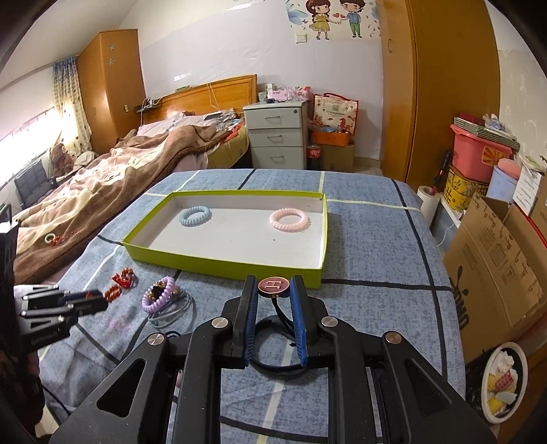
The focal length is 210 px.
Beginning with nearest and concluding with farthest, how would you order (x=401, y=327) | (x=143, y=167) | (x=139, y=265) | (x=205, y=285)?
(x=401, y=327), (x=205, y=285), (x=139, y=265), (x=143, y=167)

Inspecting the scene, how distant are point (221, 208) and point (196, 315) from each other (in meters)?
0.20

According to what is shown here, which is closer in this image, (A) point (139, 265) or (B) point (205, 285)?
(B) point (205, 285)

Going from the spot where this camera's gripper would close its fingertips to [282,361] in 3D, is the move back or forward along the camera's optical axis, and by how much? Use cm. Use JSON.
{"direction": "forward", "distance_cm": 2.6}

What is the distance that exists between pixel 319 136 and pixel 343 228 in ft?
4.54

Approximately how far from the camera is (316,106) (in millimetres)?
1378

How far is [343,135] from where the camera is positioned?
1409 millimetres

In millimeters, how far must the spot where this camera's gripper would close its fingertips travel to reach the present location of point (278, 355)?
80

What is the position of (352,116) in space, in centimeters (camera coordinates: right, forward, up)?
(60.7, 133.5, 84.9)

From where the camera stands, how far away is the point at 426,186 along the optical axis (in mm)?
866

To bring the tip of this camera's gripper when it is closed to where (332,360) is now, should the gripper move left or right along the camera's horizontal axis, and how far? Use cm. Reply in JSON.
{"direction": "right", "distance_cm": 2.1}

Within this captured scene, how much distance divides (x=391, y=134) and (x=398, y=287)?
4.326ft

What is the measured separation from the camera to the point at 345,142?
144.1 centimetres

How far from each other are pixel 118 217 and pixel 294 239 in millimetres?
378

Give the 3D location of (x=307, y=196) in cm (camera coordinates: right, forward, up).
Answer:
(5.3, 31.1, 5.0)

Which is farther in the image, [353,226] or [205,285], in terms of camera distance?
[353,226]

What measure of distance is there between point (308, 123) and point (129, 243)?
151.3cm

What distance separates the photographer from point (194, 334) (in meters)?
0.07

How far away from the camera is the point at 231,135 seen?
1.30 metres

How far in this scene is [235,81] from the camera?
1454mm

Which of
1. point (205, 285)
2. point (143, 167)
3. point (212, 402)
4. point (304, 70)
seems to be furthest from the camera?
point (304, 70)

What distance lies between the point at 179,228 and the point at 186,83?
6.941ft

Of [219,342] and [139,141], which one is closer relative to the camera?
[219,342]

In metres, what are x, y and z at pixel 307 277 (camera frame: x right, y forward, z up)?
(0.035, 0.202, -0.047)

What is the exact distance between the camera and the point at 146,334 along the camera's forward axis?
0.17 meters

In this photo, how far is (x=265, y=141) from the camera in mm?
1361

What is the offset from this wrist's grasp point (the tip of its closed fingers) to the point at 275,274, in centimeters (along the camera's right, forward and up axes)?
(0.3, 7.7, -0.8)
